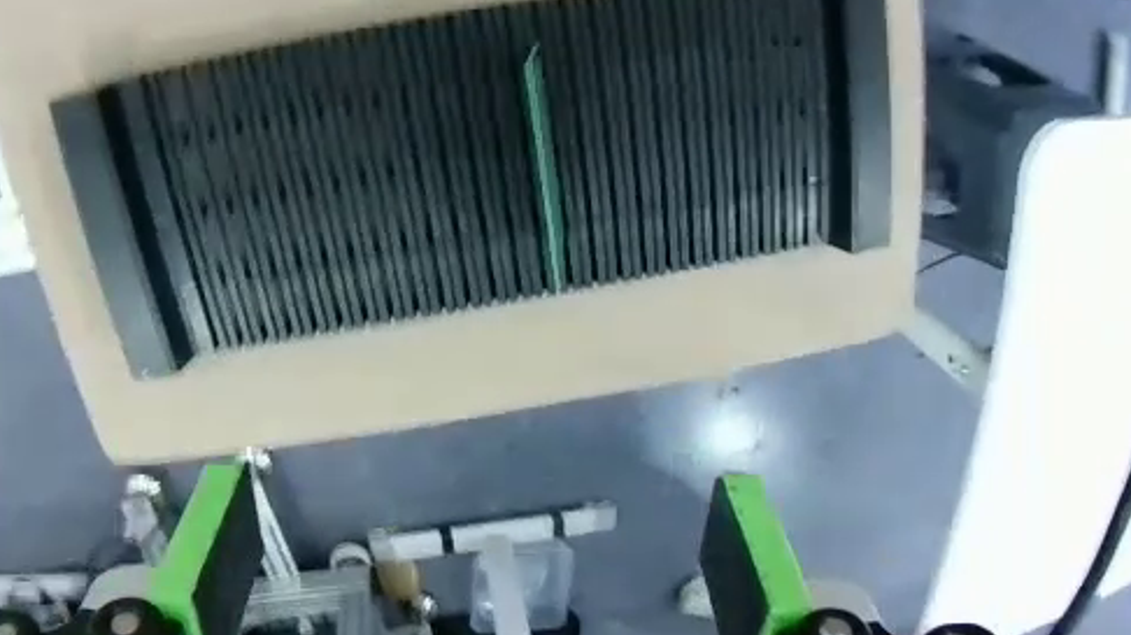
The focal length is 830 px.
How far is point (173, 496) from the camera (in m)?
1.605
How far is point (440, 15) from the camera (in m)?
0.447
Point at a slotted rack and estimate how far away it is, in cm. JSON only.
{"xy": [308, 210], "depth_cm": 47.5}
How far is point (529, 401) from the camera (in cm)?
56.1
